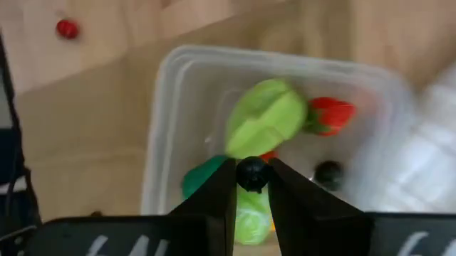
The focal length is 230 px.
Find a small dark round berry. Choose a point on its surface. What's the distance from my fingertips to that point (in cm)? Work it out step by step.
Where the fingertips would meet: at (254, 168), depth: about 10.9 cm
Small dark round berry: at (328, 176), depth: about 18.7 cm
Forward = object depth - fingertip depth = 18.7 - 10.9 = 7.8 cm
Right of the fingertips: about 6.8 cm
Down from the fingertips: about 2.1 cm
Distance = sqrt(forward^2 + right^2 + down^2) = sqrt(7.8^2 + 6.8^2 + 2.1^2) = 10.6 cm
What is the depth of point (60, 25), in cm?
27.8
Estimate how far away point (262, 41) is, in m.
0.221
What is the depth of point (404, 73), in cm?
18.7
